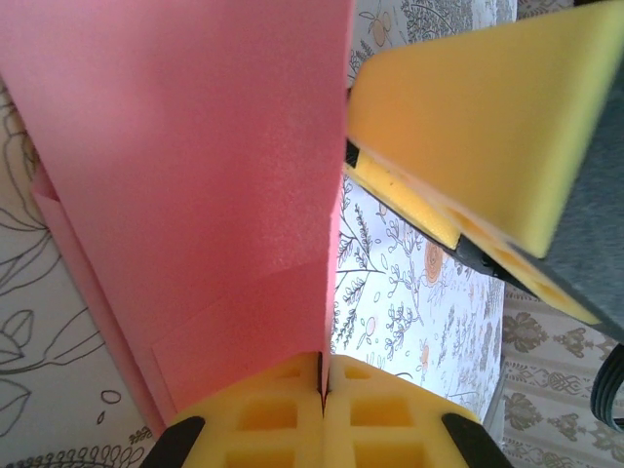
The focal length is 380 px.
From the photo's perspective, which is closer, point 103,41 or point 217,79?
point 103,41

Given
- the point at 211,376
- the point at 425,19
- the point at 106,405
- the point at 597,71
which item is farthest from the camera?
the point at 425,19

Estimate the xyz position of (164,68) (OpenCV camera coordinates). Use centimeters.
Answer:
(-3.1, -3.4, 7.8)

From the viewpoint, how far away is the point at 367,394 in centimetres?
6.9

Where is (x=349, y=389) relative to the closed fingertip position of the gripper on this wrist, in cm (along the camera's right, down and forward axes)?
(0.5, -0.5, -2.2)

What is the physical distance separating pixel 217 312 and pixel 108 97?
2.13 inches

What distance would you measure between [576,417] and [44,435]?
723mm

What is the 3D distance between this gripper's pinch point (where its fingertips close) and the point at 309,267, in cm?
3.5

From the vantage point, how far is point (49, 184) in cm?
6.4

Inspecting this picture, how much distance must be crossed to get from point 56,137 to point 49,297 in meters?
0.03

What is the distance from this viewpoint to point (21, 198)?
6.1cm

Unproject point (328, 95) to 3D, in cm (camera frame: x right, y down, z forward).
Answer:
(0.4, -4.3, 11.6)

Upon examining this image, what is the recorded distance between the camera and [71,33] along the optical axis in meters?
0.06

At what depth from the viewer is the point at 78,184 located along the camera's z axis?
6.7 cm

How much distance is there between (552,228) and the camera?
53 millimetres

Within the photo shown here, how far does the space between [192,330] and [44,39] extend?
0.06 metres

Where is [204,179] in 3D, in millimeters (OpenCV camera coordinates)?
(-26, -13, 89)

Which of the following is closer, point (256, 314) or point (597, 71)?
point (597, 71)

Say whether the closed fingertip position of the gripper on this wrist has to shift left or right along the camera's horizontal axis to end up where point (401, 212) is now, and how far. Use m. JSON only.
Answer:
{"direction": "right", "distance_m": 0.026}

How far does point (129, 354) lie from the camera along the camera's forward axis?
0.256ft

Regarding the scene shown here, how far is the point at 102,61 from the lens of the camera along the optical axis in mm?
68

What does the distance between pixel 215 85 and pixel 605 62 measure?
0.07m

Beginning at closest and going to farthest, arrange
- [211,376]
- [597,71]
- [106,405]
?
[597,71]
[106,405]
[211,376]

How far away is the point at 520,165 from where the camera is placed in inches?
2.08

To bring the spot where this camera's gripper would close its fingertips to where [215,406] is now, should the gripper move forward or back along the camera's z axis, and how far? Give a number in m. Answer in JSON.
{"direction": "back", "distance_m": 0.027}

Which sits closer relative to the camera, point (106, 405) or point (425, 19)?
point (106, 405)
